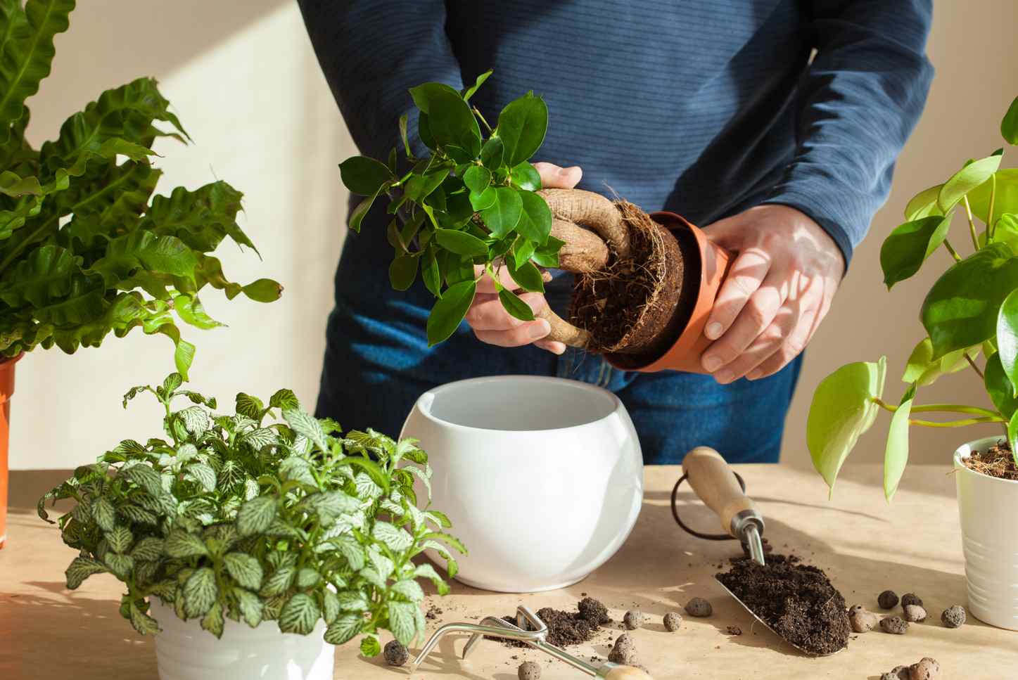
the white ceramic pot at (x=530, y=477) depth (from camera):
41.6 inches
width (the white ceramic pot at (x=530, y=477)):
6.7 inches
